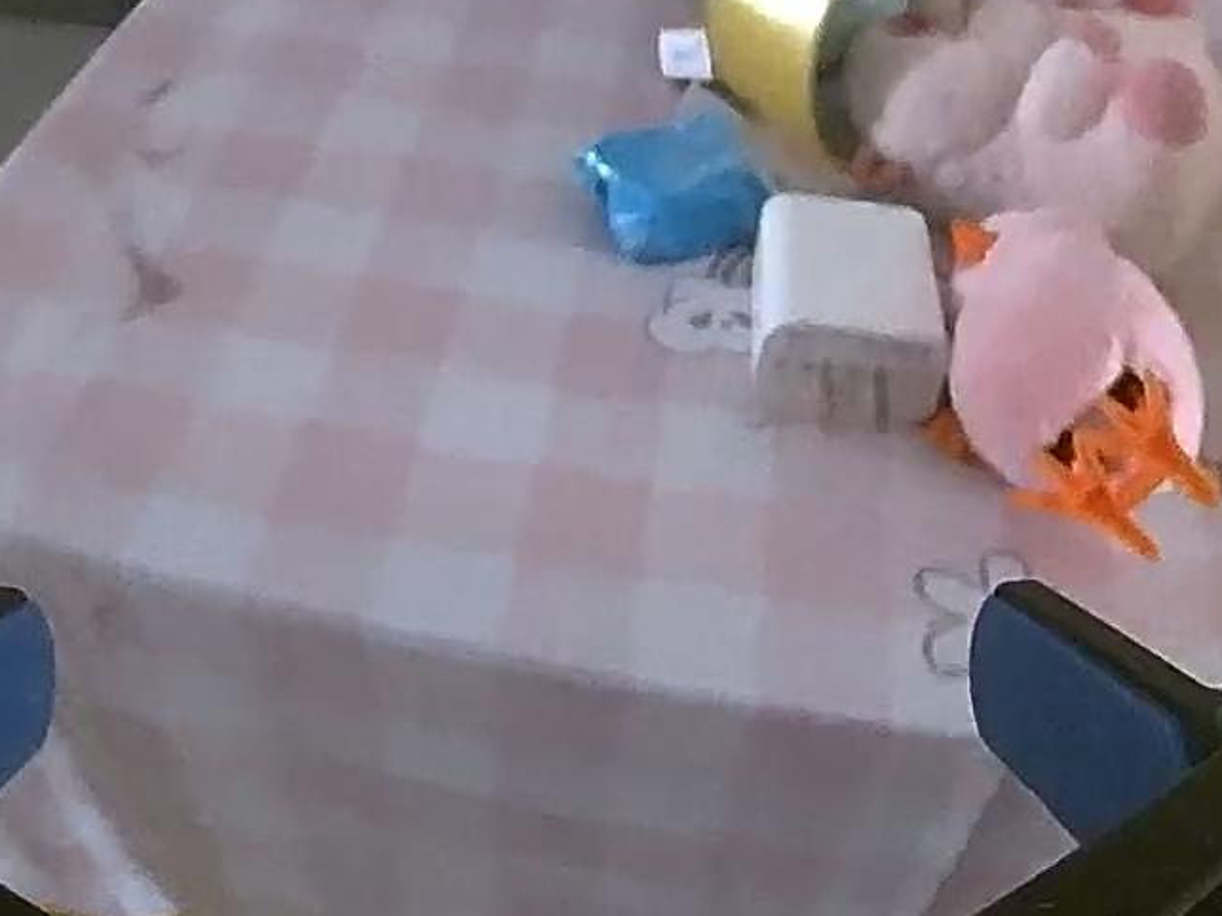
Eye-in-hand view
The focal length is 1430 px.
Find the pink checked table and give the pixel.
(324, 390)
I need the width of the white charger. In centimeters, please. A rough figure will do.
That'd be about 4 cm.
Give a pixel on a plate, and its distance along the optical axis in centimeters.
No plate in view, so I can't say.
